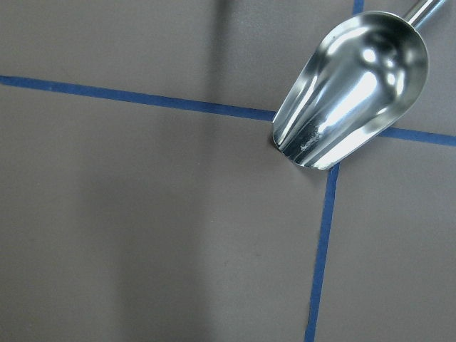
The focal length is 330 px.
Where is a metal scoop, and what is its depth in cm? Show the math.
Location: (353, 89)
Endpoints: (320, 44), (403, 113)
Apparent span = sqrt((403 - 320)^2 + (113 - 44)^2) = 108 px
Physical span ≈ 9.7 cm
Distance from the camera = focal length * physical span / apparent span = 330 * 9.7 / 108 = 29.6 cm
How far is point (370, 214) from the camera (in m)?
0.327
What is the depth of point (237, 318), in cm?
33.1
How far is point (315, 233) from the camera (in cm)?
32.8
